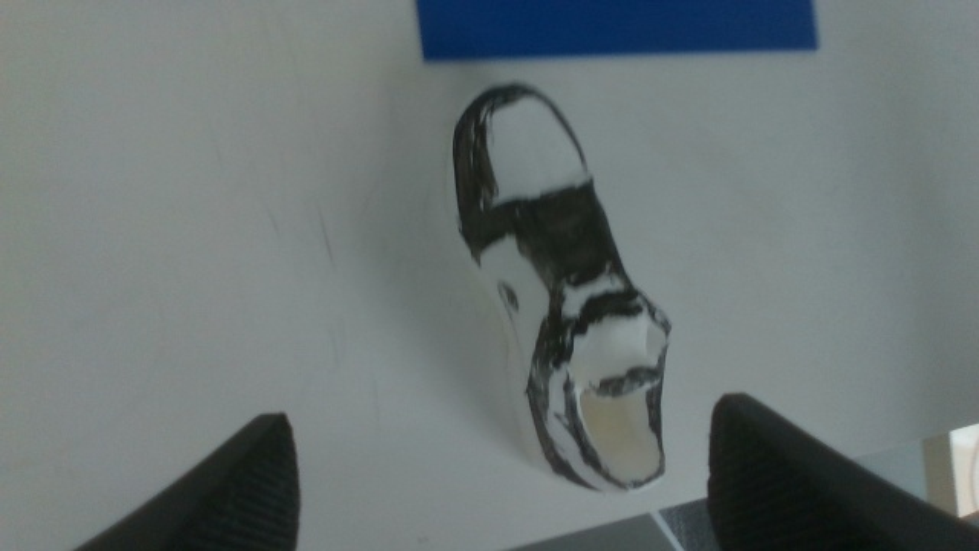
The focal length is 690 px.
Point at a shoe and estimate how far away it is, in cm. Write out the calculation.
Location: (589, 329)
Edges: (503, 86), (631, 489)
Size in pixels = sqrt((631 - 503)^2 + (489 - 86)^2) = 423 px
True size: about 15.3 cm
Depth = focal length * true size / size in pixels = 690 * 15.3 / 423 = 25.0 cm
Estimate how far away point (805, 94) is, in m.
0.33
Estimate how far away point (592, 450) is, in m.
0.24
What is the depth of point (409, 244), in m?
0.28
